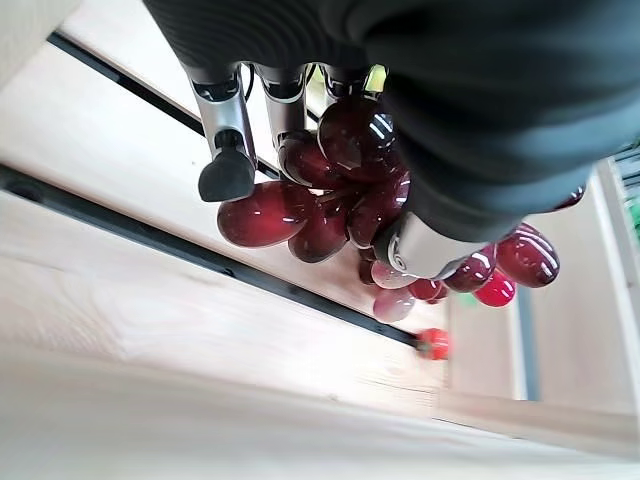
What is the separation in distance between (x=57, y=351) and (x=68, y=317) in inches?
0.63

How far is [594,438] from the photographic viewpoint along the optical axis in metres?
0.190

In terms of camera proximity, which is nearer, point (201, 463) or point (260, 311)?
point (201, 463)

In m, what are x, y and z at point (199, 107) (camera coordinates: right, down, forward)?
(-0.046, -0.054, 0.113)

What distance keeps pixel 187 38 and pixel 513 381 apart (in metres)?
0.296

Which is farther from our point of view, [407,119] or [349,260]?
[349,260]

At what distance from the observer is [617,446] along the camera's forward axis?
0.179 meters

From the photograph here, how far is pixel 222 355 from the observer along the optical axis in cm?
19.2

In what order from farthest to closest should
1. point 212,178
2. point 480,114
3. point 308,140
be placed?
point 308,140 → point 212,178 → point 480,114

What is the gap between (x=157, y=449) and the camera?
13.2 cm

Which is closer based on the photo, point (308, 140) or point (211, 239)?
point (308, 140)

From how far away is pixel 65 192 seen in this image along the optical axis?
0.165 metres

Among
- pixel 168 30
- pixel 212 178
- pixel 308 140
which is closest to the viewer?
pixel 168 30

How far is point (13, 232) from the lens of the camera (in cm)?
14.6

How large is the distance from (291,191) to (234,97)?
0.039m

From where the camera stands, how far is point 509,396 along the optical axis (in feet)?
0.810

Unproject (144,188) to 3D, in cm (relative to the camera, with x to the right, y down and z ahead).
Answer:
(-10.8, -4.0, 18.6)

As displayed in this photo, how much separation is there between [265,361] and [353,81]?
0.171 metres

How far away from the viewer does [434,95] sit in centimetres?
5.3

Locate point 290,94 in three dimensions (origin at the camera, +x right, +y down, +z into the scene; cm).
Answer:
(-1.5, -6.7, 12.9)

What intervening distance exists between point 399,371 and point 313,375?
0.291 ft

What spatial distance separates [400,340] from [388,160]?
8.05 inches

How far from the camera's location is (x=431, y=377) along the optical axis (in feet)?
0.958
